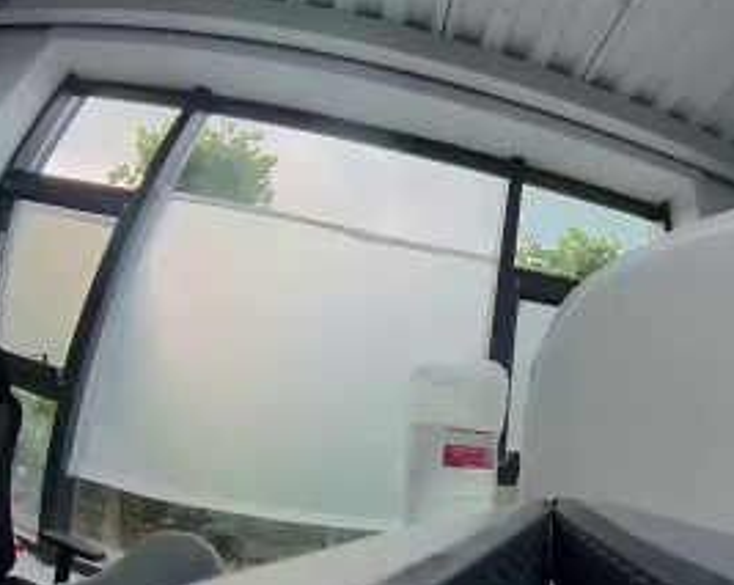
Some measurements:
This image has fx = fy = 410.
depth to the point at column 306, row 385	171.0 cm
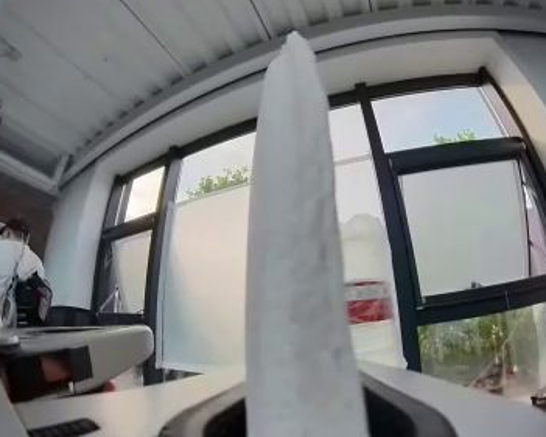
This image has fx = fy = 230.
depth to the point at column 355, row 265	51.3 cm
